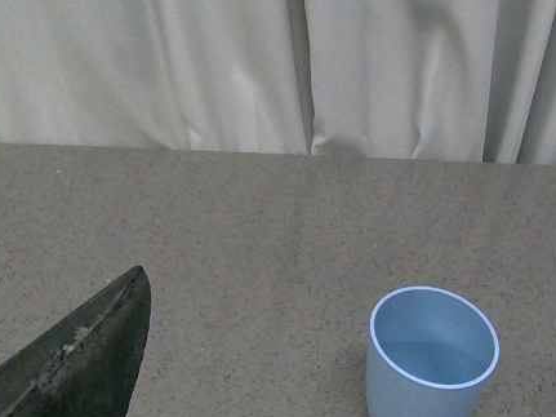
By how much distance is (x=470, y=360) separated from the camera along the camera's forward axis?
0.338 m

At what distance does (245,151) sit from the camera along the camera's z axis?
70.2 cm

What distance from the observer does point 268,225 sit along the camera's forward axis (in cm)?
57.0

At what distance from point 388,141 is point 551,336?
32.4 centimetres

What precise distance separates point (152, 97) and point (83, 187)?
139mm

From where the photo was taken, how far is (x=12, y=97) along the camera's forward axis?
662 millimetres

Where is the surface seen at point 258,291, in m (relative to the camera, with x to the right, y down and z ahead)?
(-0.017, 0.076, 0.483)

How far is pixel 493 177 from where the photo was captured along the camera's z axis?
666 mm

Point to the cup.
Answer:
(430,371)

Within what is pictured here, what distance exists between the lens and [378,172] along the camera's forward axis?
67.3cm

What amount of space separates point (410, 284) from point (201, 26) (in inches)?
14.48

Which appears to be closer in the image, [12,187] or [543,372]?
[543,372]

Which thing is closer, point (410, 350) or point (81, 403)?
point (81, 403)

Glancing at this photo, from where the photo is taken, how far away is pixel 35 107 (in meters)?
0.670

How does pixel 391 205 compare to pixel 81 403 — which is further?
pixel 391 205

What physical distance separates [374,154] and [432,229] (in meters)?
0.162

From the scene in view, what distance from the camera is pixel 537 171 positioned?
68.3cm

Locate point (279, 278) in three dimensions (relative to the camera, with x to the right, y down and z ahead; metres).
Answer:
(0.002, 0.066, 0.498)
